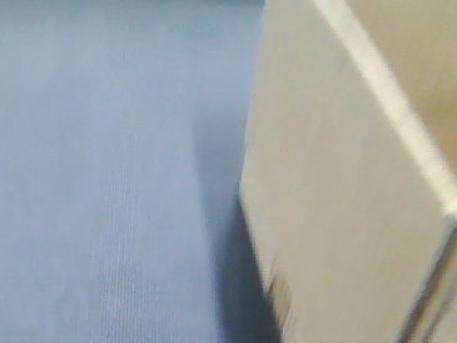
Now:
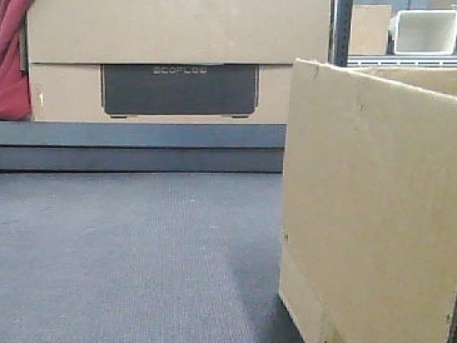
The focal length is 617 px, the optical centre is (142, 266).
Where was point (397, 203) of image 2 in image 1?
[356, 216]
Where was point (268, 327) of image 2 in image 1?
[224, 234]
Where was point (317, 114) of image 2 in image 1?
[295, 39]
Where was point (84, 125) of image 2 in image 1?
out of view
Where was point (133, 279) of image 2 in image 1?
[91, 163]
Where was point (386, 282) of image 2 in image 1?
[334, 280]
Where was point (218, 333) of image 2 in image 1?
[174, 243]
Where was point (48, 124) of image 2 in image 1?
out of view
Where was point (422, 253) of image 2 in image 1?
[369, 286]
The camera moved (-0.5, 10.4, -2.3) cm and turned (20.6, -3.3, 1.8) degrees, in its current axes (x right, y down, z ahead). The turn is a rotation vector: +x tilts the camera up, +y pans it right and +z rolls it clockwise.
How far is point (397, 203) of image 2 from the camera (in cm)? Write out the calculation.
Match in image 1: (356, 216)
Lens distortion: small
With the camera's turn undone = (356, 216) rotated by (-20.6, 3.3, -1.8) degrees = (407, 436)
Disparity in y = 436 − 203 = 233 px
Pixels from centre = 436 − 266 = 170 px
Depth = (focal length × move down − pixels from centre × move ahead) ÷ disparity = (617 × 10.4 − 170 × (-2.3)) ÷ 233 = (6416.8 − (-391)) ÷ 233 = 6807.8 ÷ 233 = 29.2 cm
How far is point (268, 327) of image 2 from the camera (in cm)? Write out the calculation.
Match in image 1: (224, 234)
Lens distortion: small
With the camera's turn undone = (224, 234) rotated by (-20.6, 3.3, -1.8) degrees = (268, 460)
Disparity in y = 460 − 327 = 133 px
Pixels from centre = 460 − 266 = 194 px
Depth = (focal length × move down − pixels from centre × move ahead) ÷ disparity = (617 × 10.4 − 194 × (-2.3)) ÷ 133 = (6416.8 − (-446.2)) ÷ 133 = 6863 ÷ 133 = 51.6 cm
